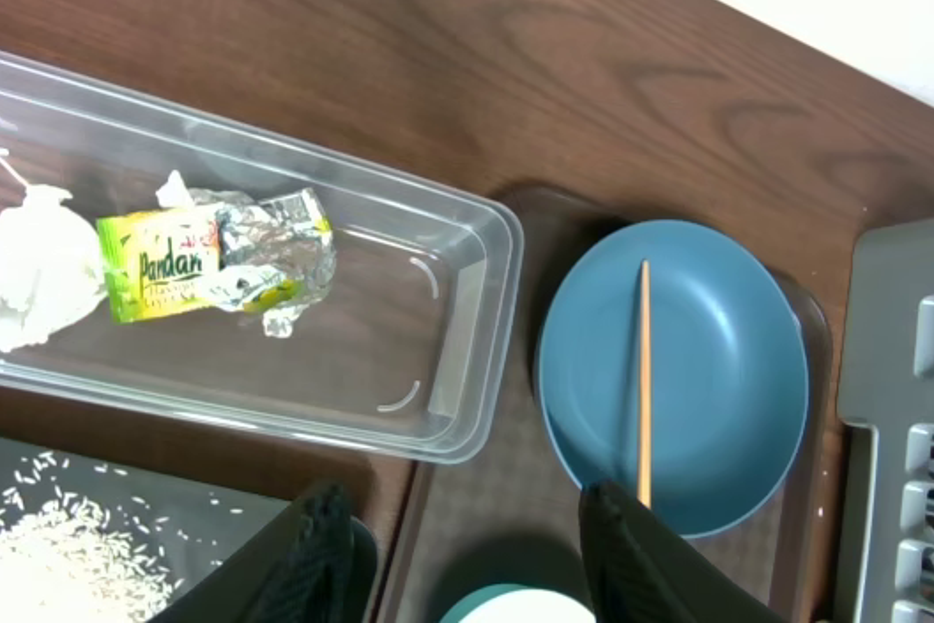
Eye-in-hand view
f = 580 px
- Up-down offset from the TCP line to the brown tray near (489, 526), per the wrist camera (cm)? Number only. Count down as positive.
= 21.7
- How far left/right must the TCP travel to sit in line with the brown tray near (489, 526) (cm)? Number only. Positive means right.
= 1.9
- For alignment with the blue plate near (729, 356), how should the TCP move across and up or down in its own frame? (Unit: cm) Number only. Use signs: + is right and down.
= 19.8, 14.7
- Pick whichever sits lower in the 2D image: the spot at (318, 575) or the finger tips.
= the spot at (318, 575)
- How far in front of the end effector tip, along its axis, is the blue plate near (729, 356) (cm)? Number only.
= 29.1
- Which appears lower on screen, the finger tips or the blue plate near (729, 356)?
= the finger tips
